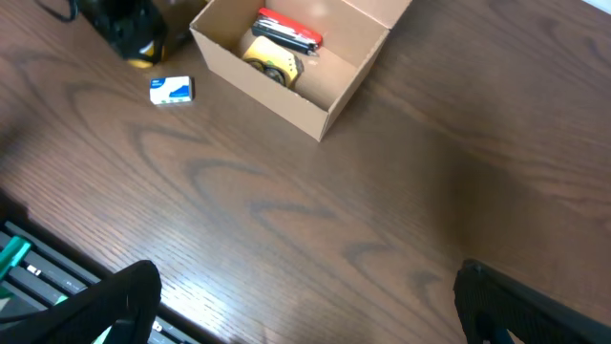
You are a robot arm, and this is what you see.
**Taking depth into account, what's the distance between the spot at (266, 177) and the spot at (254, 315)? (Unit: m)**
The 3D distance between the spot at (266, 177) and the spot at (254, 315) comes to 0.173 m.

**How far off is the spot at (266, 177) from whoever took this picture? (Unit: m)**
The camera is separated from the spot at (266, 177) by 0.416 m.

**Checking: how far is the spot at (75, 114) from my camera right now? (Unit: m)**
Relative to the camera, the spot at (75, 114) sits at a depth of 0.418 m.

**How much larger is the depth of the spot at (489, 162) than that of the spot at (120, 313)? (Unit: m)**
From the camera, the spot at (489, 162) is more distant than the spot at (120, 313) by 0.361 m.

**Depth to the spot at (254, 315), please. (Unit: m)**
From the viewpoint of this photo, the spot at (254, 315) is 0.377 m away.

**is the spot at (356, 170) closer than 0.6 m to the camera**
yep

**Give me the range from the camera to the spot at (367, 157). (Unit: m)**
The spot at (367, 157) has a depth from the camera of 0.432 m.

